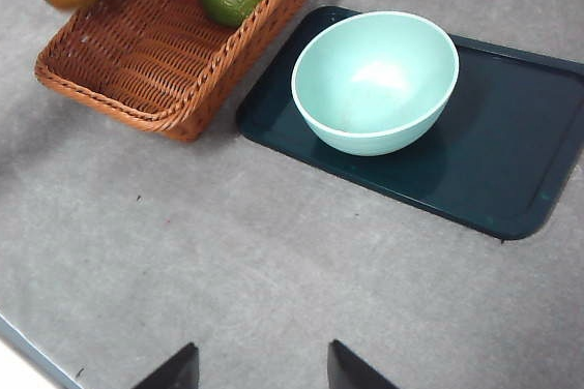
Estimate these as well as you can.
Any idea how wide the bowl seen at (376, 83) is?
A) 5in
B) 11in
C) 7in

A

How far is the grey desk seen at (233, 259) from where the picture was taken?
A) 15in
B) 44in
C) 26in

A

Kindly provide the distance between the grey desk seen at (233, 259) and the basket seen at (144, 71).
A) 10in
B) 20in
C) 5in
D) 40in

A

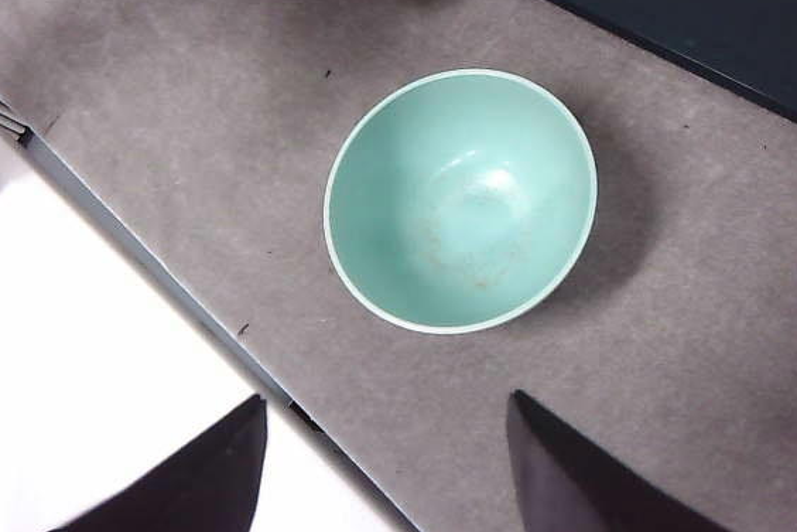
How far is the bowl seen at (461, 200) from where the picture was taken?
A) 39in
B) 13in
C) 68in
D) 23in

B

